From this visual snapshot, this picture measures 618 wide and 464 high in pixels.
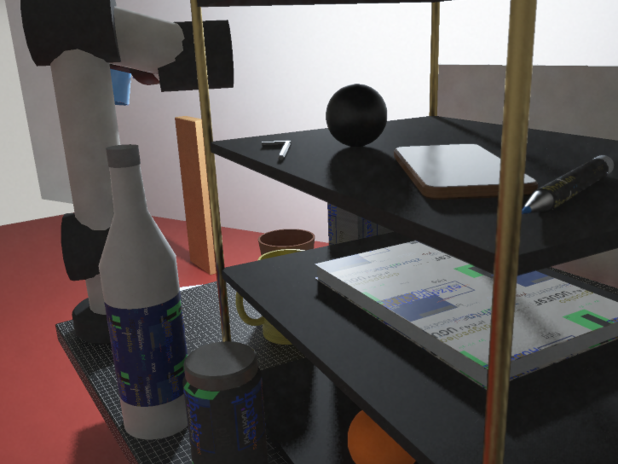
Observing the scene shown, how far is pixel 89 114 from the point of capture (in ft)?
2.506

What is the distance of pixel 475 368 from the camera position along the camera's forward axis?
43.0 centimetres

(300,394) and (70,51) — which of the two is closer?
(300,394)

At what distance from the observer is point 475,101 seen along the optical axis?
1140 millimetres

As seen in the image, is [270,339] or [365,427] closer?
[365,427]

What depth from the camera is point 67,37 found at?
727 millimetres

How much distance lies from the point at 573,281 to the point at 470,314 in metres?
0.160

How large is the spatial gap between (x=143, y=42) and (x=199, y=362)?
46.0cm

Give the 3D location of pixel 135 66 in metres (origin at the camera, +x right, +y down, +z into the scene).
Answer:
(-0.234, -0.223, 0.805)

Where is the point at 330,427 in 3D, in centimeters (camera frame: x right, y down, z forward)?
(2.2, 20.1, 61.6)

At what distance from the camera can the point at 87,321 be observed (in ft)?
2.703

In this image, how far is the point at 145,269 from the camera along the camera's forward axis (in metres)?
0.571

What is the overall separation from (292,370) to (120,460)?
141.1 cm

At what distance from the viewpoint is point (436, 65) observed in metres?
0.728

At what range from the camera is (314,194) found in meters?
0.428

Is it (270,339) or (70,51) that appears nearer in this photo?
(70,51)

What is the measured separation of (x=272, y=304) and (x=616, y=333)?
0.296 meters
